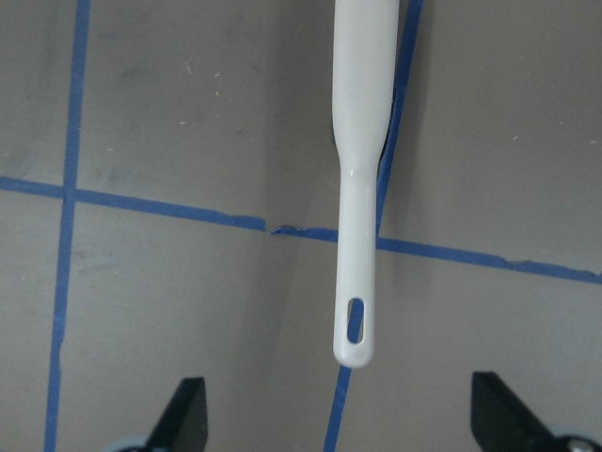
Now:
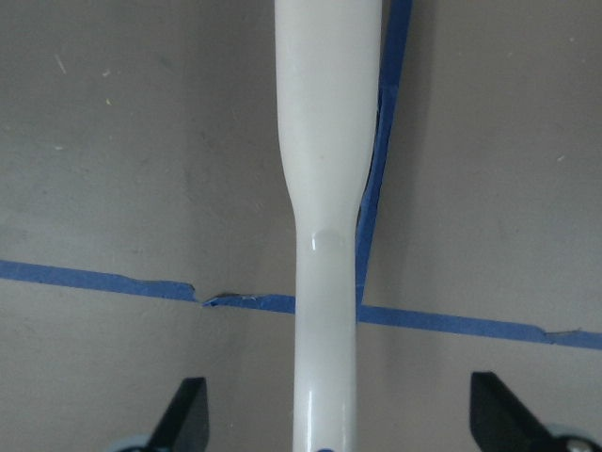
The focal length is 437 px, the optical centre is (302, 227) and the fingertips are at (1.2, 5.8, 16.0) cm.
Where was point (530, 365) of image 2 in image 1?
[496, 285]
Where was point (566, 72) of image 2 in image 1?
[518, 80]
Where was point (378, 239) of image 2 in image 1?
[390, 192]
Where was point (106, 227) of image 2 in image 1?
[210, 177]
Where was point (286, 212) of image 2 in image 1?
[329, 169]
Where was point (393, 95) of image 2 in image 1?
[403, 92]
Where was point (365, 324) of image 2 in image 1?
[380, 250]
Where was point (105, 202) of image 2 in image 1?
[210, 160]
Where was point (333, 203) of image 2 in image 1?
[364, 154]
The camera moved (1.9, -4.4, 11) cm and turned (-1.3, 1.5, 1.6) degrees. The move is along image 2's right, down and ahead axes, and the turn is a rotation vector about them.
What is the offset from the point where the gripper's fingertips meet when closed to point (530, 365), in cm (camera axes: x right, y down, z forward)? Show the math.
Same point in image 1: (496, 285)
Lens distortion: small
Corrected for the turn = (496, 285) rotated by (1.3, -1.5, -1.6) degrees = (483, 269)
Shift in y = 269 − 365 = -96 px
Pixels from centre = 269 − 227 = 42 px
Depth = (focal length × move down − pixels from centre × move ahead) / shift = (437 × (-4.4) − 42 × 11) / (-96) = (-1922.8 − 462) / (-96) = -2384.8 / (-96) = 24.8 cm
Right of the camera = (x − centre x) × depth / focal length = (530 − 302) × 24.8 / 437 = 12.9 cm
Down from the camera = (y − centre y) × depth / focal length = (365 − 227) × 24.8 / 437 = 7.8 cm
From the fingertips = (right, down, depth) − fingertips = (12.9, 7.8, 24.8) − (1.2, 5.8, 16.0) = (11.7, 2.0, 8.8) cm
Between the fingers? no
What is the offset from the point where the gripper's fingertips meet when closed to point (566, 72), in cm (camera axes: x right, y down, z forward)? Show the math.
Same point in image 1: (518, 80)
Lens distortion: small
Corrected for the turn = (518, 80) rotated by (1.3, -1.5, -1.6) degrees = (501, 65)
Shift in x = 501 − 566 = -65 px
Pixels from centre = 501 − 302 = 199 px
Depth = (focal length × move right − pixels from centre × move ahead) / shift = (437 × 1.9 − 199 × 11) / (-65) = (830.3 − 2189) / (-65) = -1358.7 / (-65) = 20.9 cm
Right of the camera = (x − centre x) × depth / focal length = (566 − 302) × 20.9 / 437 = 12.6 cm
Down from the camera = (y − centre y) × depth / focal length = (72 − 227) × 20.9 / 437 = -7.4 cm
From the fingertips = (right, down, depth) − fingertips = (12.6, -7.4, 20.9) − (1.2, 5.8, 16.0) = (11.4, -13.2, 4.9) cm
Between the fingers? no
